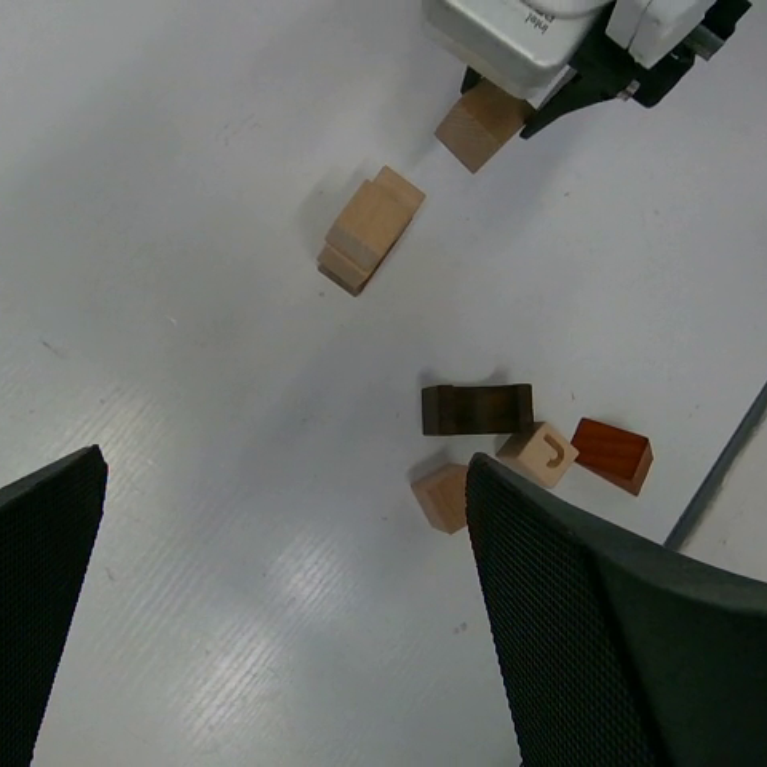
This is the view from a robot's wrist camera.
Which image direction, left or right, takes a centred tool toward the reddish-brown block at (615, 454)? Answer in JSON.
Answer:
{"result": "right"}
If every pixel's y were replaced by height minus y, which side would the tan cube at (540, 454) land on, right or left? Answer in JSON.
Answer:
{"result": "right"}
